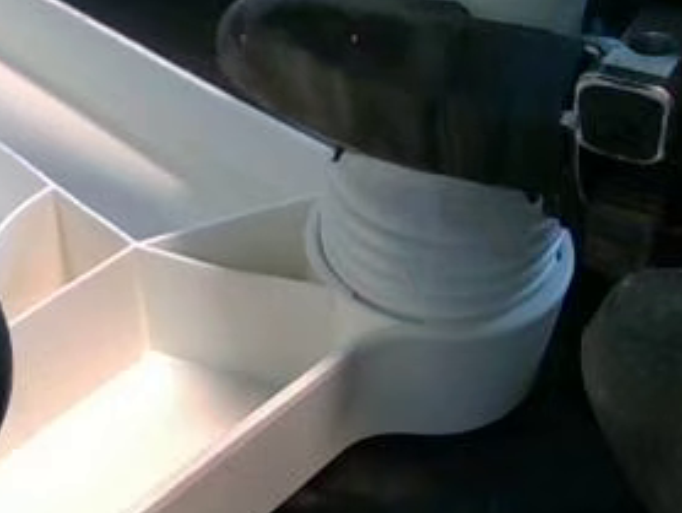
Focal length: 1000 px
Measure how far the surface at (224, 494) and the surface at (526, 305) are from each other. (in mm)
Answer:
Around 70mm
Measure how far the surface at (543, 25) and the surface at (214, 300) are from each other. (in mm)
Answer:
Around 88mm
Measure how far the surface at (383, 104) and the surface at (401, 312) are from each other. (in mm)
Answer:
Around 55mm
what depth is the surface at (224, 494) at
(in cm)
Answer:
Around 18.0cm
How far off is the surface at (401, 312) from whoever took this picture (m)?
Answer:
Around 0.197m
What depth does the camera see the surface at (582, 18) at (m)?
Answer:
Around 0.163m
